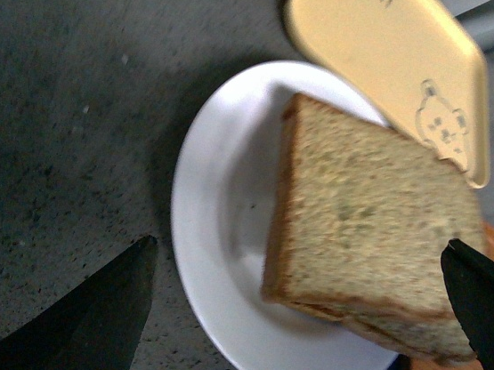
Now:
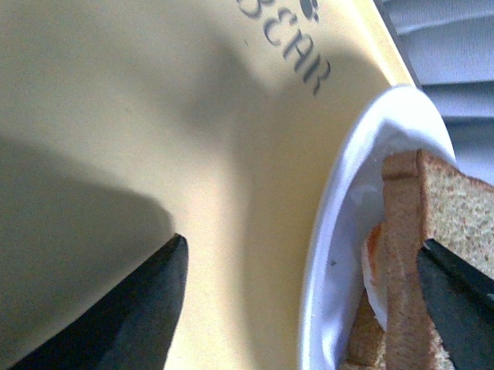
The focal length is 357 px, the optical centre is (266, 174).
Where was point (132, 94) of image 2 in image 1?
[332, 2]
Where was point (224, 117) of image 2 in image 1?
[357, 13]
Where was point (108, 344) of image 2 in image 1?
on the gripper
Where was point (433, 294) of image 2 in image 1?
on the gripper
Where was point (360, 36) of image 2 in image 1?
out of view
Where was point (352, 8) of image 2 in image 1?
out of view
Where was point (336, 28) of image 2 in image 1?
out of view
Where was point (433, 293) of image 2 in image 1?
on the gripper
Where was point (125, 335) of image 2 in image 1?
on the gripper
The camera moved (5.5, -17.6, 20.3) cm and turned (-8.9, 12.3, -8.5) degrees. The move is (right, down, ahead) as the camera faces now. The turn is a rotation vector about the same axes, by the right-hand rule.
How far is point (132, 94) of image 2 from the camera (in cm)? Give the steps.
Match in image 1: (332, 2)
Lens distortion: small
Corrected for the turn = (332, 2) rotated by (8.9, -12.3, 8.5) degrees = (288, -60)
Shift in x = 288 − 132 = 156 px
Pixels from centre = 288 − 266 = 22 px
Depth = (focal length × move right − pixels from centre × move ahead) / shift = (357 × 5.5 − 22 × 20.3) / 156 = (1963.5 − 446.6) / 156 = 1516.9 / 156 = 9.7 cm
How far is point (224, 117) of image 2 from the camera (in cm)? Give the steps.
Match in image 1: (357, 13)
Lens distortion: small
Corrected for the turn = (357, 13) rotated by (8.9, -12.3, 8.5) degrees = (310, -40)
Shift in y = -40 − 117 = -157 px
Pixels from centre = -40 − 174 = -214 px
Depth = (focal length × move down − pixels from centre × move ahead) / shift = (357 × (-17.6) − (-214) × 20.3) / (-157) = (-6283.2 − (-4344.2)) / (-157) = -1939 / (-157) = 12.4 cm
